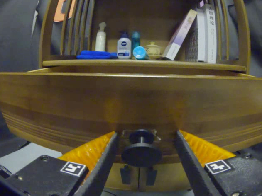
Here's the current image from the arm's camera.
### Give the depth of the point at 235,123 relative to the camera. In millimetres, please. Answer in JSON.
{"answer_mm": 142}

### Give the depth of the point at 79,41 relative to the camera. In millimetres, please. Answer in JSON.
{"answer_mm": 521}

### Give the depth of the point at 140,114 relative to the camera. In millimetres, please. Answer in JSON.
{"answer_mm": 144}

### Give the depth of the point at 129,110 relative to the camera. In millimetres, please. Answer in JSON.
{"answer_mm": 143}

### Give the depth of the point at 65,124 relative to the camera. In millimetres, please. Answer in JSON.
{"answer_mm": 161}

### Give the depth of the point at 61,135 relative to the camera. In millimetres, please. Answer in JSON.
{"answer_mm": 170}

